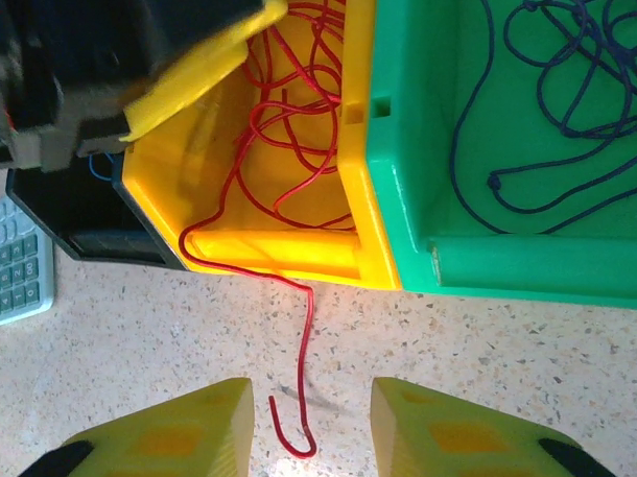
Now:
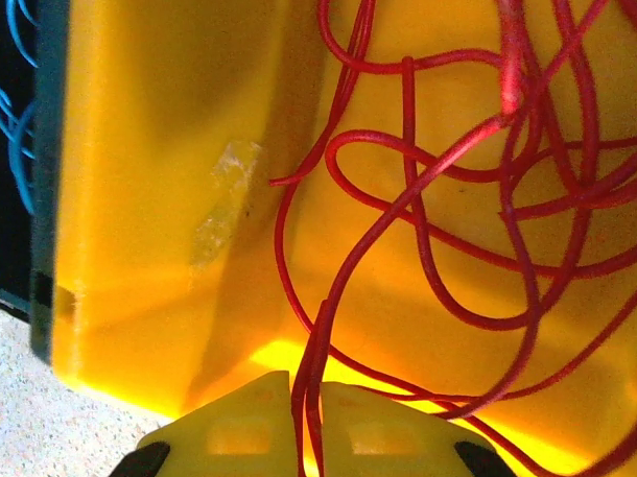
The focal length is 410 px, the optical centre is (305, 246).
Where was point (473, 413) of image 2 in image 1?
[341, 228]
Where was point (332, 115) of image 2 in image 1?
[259, 102]
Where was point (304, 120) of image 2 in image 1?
[244, 104]
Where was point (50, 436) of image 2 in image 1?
[91, 386]
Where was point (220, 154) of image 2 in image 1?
[198, 103]
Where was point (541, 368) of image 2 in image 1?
hidden
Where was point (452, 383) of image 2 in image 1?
[332, 220]
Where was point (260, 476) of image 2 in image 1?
on the gripper
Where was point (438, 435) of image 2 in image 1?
on the gripper
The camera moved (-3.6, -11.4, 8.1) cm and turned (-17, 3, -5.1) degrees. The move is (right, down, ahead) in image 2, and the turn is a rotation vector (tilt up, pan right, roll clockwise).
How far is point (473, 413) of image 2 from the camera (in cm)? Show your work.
Same point in image 1: (341, 228)
Lens distortion: small
Without the rotation = (341, 228) rotated by (17, -3, 5.1) degrees = (328, 104)
Disparity in y = 104 - 413 = -309 px
Pixels from centre = 104 - 246 = -142 px
Depth = (focal length × move down - pixels from centre × move ahead) / disparity = (410 × (-11.4) - (-142) × 8.1) / (-309) = (-4674 - (-1150.2)) / (-309) = -3523.8 / (-309) = 11.4 cm
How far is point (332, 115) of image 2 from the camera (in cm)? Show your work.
Same point in image 1: (259, 102)
Lens distortion: small
Without the rotation = (259, 102) rotated by (17, -3, 5.1) degrees = (249, -63)
Disparity in y = -63 - 115 = -178 px
Pixels from centre = -63 - 246 = -309 px
Depth = (focal length × move down - pixels from centre × move ahead) / disparity = (410 × (-11.4) - (-309) × 8.1) / (-178) = (-4674 - (-2502.9)) / (-178) = -2171.1 / (-178) = 12.2 cm
